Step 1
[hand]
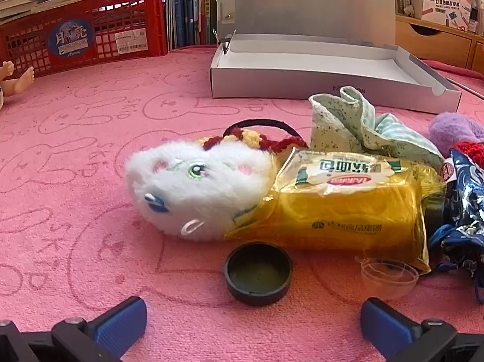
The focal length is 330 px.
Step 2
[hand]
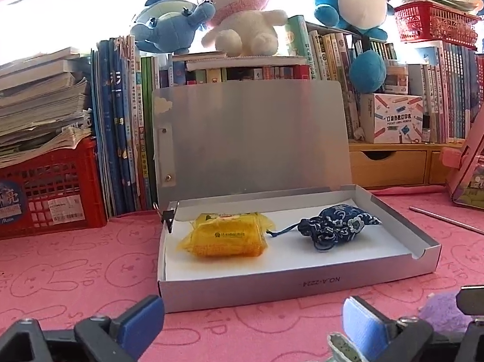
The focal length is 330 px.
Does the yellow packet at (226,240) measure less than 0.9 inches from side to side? no
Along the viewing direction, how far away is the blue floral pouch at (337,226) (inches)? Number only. 16
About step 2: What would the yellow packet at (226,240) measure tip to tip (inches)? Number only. 3
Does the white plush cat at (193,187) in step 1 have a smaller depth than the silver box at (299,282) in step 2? yes
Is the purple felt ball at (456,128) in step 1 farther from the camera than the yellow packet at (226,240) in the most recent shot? no
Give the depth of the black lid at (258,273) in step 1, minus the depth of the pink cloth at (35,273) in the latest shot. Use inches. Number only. -8
